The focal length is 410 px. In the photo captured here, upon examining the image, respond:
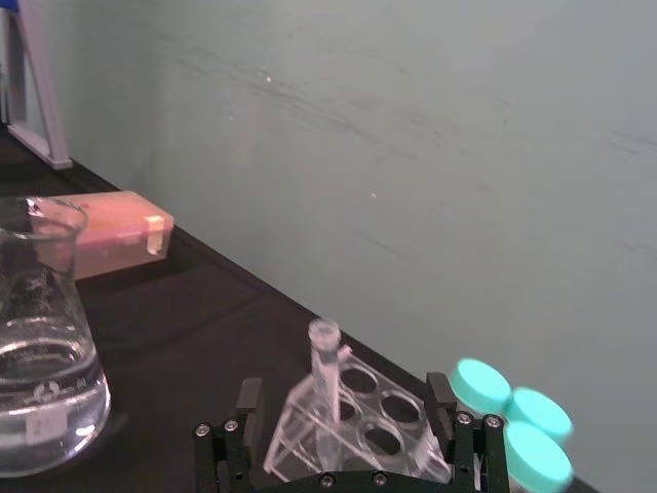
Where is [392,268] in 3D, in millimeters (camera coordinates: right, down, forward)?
(130, 42, 808)

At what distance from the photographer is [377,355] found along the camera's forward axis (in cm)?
43.3

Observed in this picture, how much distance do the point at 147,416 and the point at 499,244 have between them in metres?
0.601

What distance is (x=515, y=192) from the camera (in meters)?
0.662

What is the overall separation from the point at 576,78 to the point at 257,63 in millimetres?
597

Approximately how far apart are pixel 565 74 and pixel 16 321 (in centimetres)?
70.7

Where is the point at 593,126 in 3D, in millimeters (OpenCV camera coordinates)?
(392, -177, 589)

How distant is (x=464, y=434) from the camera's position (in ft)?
0.423

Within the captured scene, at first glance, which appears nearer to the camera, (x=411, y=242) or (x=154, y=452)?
(x=154, y=452)

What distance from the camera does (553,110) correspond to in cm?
61.1

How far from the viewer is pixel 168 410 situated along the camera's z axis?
0.300 m

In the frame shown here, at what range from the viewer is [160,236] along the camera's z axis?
456 mm

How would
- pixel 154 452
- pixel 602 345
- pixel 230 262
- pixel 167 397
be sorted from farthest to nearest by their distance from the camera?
pixel 602 345 → pixel 230 262 → pixel 167 397 → pixel 154 452

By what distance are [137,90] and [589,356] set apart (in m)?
1.171

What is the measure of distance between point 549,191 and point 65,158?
29.64 inches

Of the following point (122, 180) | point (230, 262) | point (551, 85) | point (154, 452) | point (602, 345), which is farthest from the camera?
point (122, 180)

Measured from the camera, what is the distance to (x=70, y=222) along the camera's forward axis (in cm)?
39.3

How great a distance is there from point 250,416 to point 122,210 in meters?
0.374

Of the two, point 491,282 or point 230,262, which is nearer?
point 230,262

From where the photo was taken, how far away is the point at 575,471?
2.371 ft

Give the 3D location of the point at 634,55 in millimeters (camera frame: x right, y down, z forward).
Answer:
(422, -263, 550)

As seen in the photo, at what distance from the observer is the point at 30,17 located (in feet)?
1.758

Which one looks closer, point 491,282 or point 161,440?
point 161,440
